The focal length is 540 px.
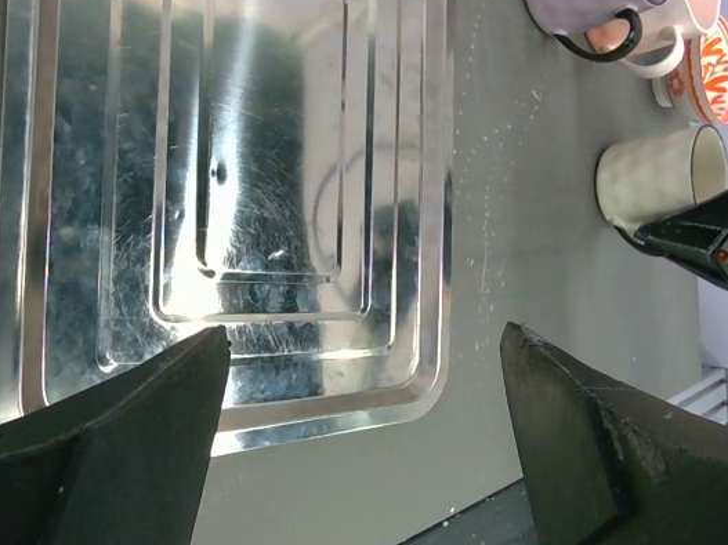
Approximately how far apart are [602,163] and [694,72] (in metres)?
0.142

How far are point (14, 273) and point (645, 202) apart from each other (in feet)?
1.550

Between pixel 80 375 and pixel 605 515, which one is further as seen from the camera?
pixel 80 375

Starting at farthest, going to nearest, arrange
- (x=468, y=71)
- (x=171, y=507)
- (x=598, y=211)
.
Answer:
(x=598, y=211)
(x=468, y=71)
(x=171, y=507)

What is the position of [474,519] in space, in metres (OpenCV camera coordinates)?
(0.081, 0.182, 0.396)

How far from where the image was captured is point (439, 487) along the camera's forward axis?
0.375 metres

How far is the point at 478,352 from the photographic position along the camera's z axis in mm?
401

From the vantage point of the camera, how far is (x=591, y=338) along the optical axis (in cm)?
50.5

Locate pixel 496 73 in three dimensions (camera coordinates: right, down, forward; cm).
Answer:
(10.3, -15.4, 41.8)

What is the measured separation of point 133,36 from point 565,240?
375mm

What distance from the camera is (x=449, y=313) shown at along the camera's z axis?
14.85 inches

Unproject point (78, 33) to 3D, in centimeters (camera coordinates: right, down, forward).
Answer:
(-12.4, -10.3, 23.0)

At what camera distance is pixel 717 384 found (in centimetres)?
70.0

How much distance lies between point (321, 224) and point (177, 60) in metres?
0.114

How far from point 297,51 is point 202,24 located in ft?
0.184

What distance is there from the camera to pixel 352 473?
1.075ft

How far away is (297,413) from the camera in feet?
0.989

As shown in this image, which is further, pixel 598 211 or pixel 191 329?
pixel 598 211

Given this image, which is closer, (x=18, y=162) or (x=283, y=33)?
(x=18, y=162)

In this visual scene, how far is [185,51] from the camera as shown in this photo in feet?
0.862

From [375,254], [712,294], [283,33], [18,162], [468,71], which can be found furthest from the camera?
[712,294]

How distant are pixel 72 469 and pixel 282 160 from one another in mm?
241

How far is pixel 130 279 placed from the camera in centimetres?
24.6
